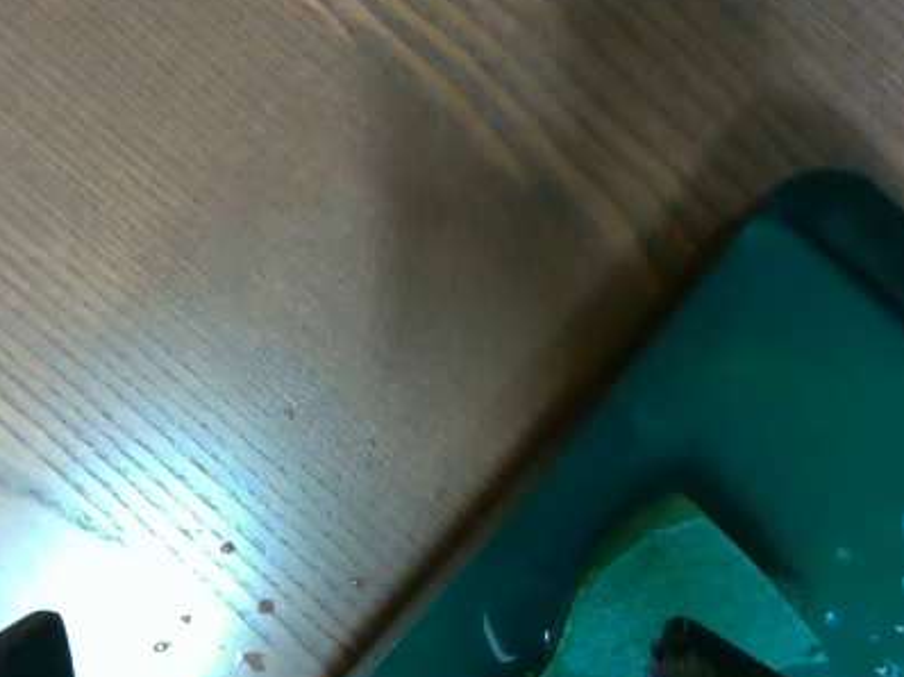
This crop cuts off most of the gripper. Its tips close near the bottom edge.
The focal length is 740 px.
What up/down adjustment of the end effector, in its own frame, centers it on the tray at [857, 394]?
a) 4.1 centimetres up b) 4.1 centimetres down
b

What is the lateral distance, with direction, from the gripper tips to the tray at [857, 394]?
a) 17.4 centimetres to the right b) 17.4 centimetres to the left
a

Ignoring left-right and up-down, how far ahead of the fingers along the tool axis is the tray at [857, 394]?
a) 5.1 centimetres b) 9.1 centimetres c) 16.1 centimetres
c

